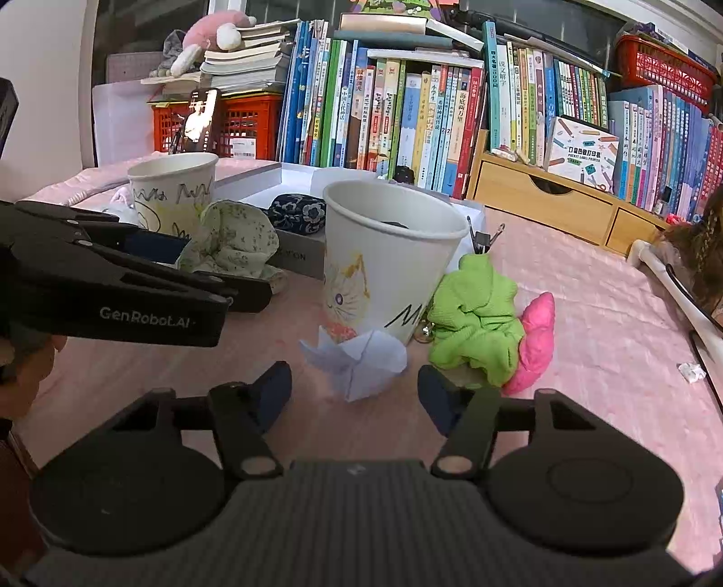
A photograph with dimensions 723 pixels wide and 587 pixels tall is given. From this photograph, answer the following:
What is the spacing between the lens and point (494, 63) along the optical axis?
433 mm

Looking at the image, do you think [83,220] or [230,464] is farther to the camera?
[83,220]

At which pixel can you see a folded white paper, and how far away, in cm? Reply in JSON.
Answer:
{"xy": [356, 366], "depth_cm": 14.4}

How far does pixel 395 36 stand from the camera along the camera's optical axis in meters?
0.46

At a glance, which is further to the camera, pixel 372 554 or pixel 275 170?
pixel 275 170

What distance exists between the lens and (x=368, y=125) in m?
0.56

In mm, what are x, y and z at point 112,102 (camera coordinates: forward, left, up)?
(526, 562, 426)

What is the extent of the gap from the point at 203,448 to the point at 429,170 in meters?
0.56

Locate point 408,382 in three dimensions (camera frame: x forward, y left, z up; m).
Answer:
(0.184, -0.028, -0.053)

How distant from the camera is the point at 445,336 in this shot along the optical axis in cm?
19.5

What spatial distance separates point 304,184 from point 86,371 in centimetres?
38.7

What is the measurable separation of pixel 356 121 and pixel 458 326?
49.9cm

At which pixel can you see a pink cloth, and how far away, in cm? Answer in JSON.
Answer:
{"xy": [537, 334], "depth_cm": 16.9}

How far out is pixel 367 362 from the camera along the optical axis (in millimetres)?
146

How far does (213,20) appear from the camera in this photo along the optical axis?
498 mm

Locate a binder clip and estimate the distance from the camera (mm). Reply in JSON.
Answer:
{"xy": [483, 239], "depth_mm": 291}

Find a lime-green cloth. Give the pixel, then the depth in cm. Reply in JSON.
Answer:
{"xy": [475, 320], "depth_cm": 18.7}

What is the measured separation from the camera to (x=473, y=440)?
0.07m

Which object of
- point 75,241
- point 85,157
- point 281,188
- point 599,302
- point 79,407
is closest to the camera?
point 75,241

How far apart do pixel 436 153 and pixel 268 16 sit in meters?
0.74

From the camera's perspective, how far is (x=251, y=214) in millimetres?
207
